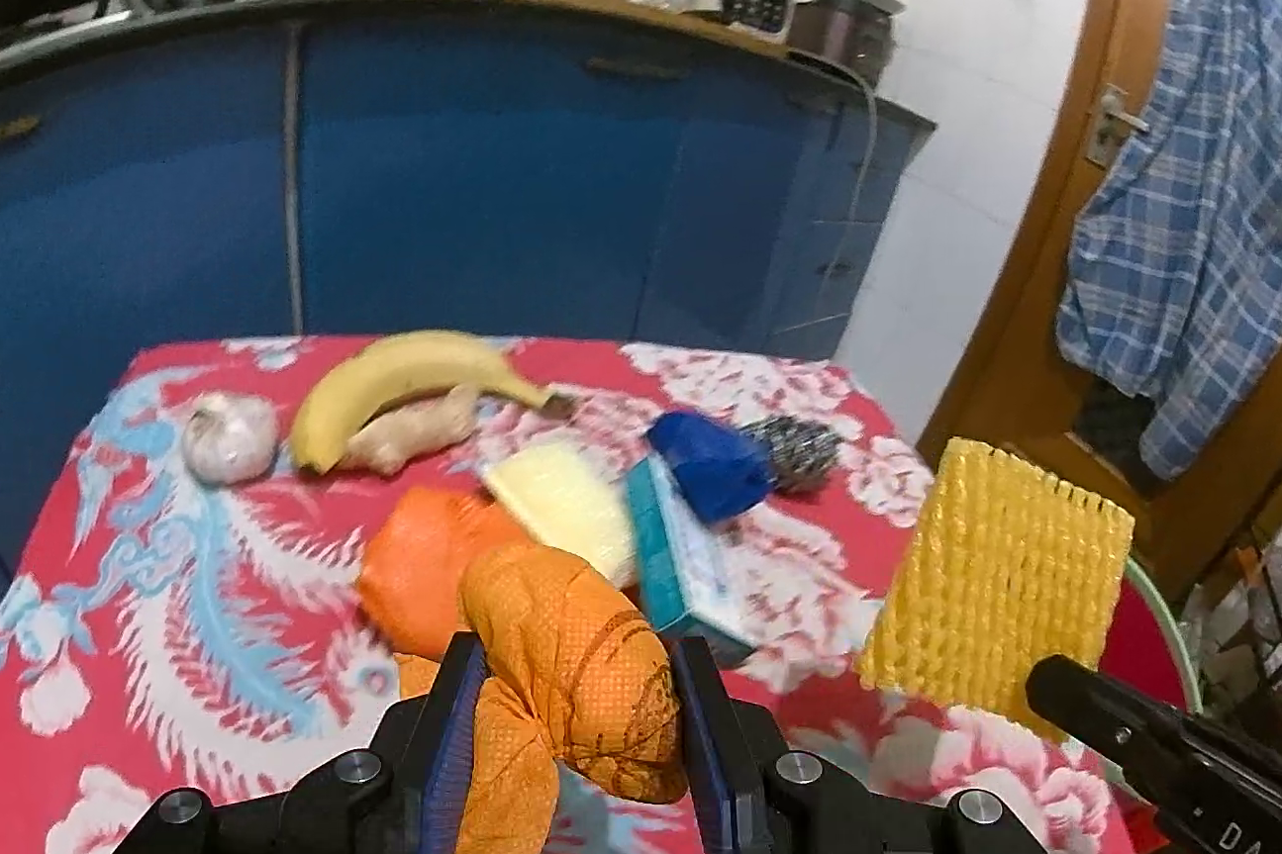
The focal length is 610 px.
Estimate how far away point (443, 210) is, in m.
0.54
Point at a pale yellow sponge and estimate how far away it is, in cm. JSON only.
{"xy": [565, 500], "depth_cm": 28.1}
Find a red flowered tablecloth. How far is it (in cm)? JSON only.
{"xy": [184, 638], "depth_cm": 21.2}
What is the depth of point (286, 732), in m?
0.19
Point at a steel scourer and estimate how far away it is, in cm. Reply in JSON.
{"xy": [798, 455], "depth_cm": 32.0}
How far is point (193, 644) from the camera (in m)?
0.21
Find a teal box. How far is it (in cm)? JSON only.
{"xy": [679, 549], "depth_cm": 23.8}
